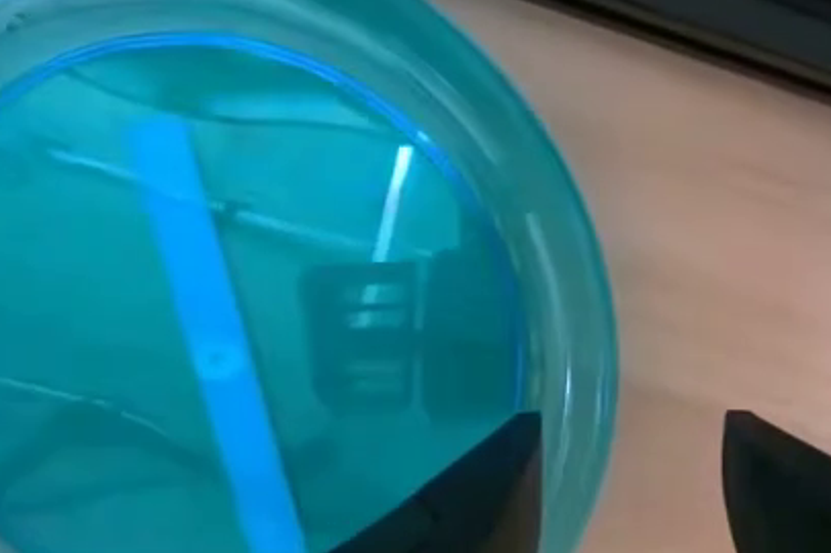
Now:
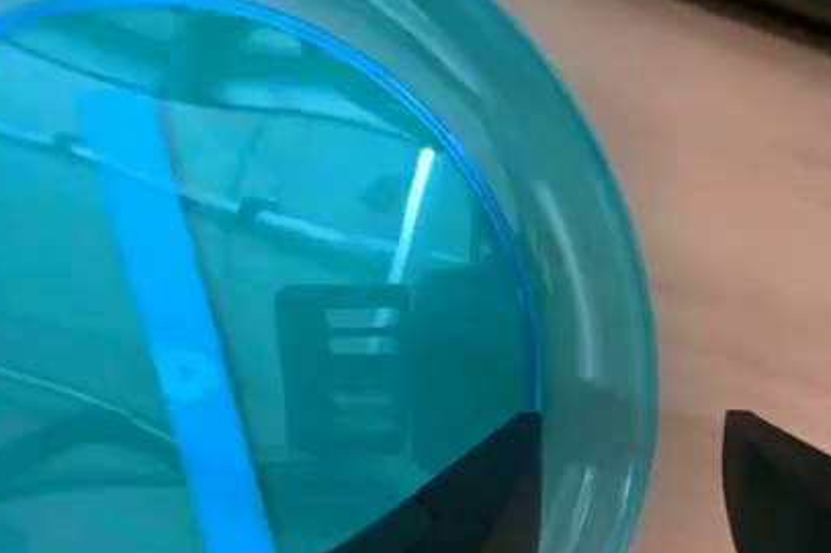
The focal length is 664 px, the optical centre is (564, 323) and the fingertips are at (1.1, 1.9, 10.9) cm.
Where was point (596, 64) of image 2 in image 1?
[565, 91]
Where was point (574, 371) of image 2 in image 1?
[548, 348]
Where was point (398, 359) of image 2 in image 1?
[406, 332]
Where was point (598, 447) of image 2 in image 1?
[570, 410]
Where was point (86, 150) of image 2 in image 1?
[123, 171]
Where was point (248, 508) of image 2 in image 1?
[276, 486]
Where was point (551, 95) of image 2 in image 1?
[525, 116]
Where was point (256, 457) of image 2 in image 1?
[281, 437]
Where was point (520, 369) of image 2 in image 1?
[500, 347]
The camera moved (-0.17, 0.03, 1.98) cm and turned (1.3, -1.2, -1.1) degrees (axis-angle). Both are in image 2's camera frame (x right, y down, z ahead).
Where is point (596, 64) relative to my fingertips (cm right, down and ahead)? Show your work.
Match in image 1: (565, 91)
Lens distortion: small
Without the rotation = (565, 91) rotated by (-1.3, 1.2, 1.1) degrees = (583, 108)
Shift in y = 108 − 64 = 44 px
Pixels from centre = 108 − 323 = -215 px
Depth = (focal length × move down − pixels from centre × move ahead) ÷ shift = (664 × 0.03 − (-215) × 1.98) ÷ 44 = (19.92 − (-425.7)) ÷ 44 = 445.62 ÷ 44 = 10.1 cm
Right of the camera = (x − centre x) × depth ÷ focal length = (596 − 564) × 10.1 ÷ 664 = 0.5 cm
Down from the camera = (y − centre y) × depth ÷ focal length = (64 − 323) × 10.1 ÷ 664 = -3.9 cm
Offset = (right, down, depth) − fingertips = (0.5, -3.9, 10.1) − (1.1, 1.9, 10.9) = (-0.6, -5.8, -0.8) cm
Between the fingers? no
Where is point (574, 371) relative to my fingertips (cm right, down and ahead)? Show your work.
Match in image 1: (548, 348)
Lens distortion: small, but there's too little parallax to triangulate reliably
Estimated depth ≈ 11.3 cm
Right of the camera = (x − centre x) × depth ÷ focal length = (574 − 564) × 11.3 ÷ 664 = 0.2 cm
Down from the camera = (y − centre y) × depth ÷ focal length = (371 − 323) × 11.3 ÷ 664 = 0.8 cm
Offset = (right, down, depth) − fingertips = (0.2, 0.8, 11.3) − (1.1, 1.9, 10.9) = (-0.9, -1.1, 0.4) cm
Between the fingers? maybe
